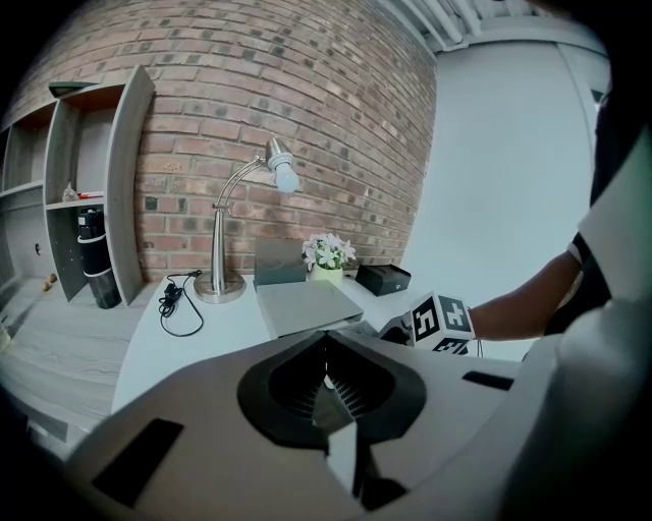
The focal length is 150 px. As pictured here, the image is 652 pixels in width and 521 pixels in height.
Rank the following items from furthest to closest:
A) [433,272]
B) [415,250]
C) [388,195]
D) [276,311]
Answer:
[415,250] > [433,272] > [388,195] > [276,311]

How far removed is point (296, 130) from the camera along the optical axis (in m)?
0.43

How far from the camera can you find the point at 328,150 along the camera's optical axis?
20.04 inches

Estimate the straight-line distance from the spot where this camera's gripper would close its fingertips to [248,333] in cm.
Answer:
28.2

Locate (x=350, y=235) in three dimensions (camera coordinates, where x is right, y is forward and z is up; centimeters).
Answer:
(13.2, 72.6, 10.8)

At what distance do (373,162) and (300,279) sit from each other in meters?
0.62

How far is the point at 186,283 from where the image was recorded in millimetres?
382

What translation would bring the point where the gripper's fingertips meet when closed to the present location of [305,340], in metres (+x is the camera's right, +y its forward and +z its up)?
(-0.019, -0.025, 0.004)

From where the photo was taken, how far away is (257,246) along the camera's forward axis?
1.467 ft

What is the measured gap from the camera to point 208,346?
0.770ft

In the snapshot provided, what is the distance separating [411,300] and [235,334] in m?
0.67

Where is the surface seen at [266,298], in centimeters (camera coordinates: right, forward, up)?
(-14.1, 36.1, -10.1)

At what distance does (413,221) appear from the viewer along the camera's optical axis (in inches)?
38.63

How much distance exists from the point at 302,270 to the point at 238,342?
0.28 metres

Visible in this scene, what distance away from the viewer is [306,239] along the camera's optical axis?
0.61m

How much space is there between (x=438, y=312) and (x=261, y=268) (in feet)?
1.36

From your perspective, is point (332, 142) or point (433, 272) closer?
point (332, 142)

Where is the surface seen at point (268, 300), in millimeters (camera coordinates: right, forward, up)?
(-133, 354, -104)

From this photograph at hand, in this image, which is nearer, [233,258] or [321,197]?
[233,258]

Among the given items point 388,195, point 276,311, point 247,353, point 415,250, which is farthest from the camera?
point 415,250

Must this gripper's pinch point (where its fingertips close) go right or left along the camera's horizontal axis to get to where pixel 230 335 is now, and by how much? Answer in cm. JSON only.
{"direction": "left", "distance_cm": 20.6}

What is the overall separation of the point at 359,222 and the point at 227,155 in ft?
1.96

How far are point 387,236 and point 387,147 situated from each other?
497 millimetres

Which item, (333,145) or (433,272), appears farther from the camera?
(433,272)

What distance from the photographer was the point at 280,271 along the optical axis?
45.1 centimetres

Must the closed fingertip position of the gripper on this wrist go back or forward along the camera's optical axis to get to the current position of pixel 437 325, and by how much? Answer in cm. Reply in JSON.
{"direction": "forward", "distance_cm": 4.8}

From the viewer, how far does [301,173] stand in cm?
49.8
